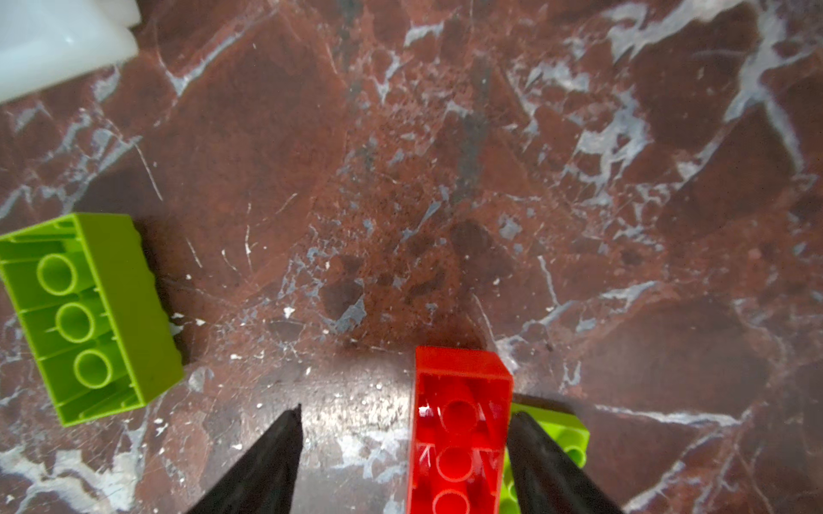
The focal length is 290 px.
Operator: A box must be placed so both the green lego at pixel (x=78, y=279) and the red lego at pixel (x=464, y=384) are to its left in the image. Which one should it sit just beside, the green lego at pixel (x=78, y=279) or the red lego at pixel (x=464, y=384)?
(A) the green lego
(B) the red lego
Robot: B
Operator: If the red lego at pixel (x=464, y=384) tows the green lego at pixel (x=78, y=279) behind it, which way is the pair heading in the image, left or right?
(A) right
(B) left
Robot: A
